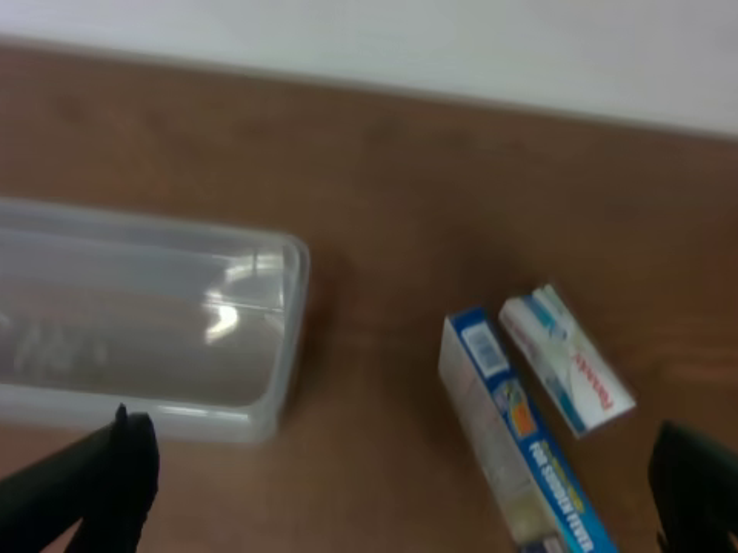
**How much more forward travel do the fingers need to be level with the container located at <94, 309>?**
283 millimetres

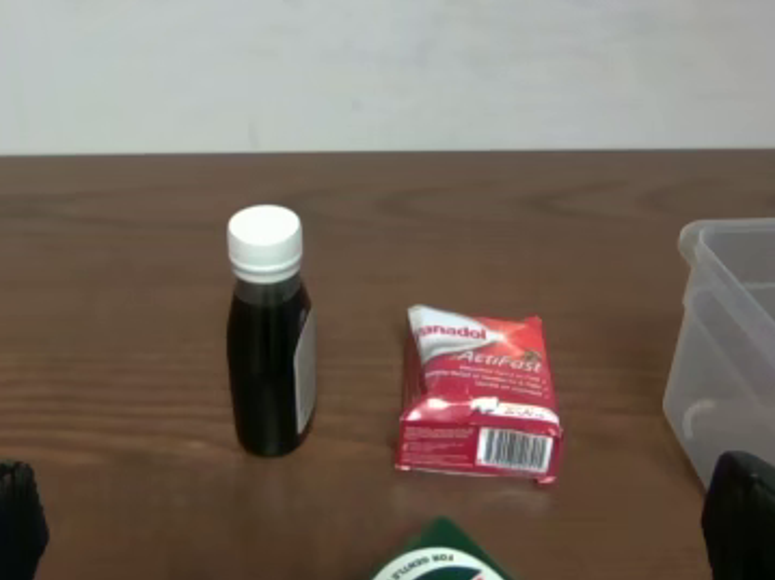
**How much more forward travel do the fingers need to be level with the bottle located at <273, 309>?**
172 millimetres

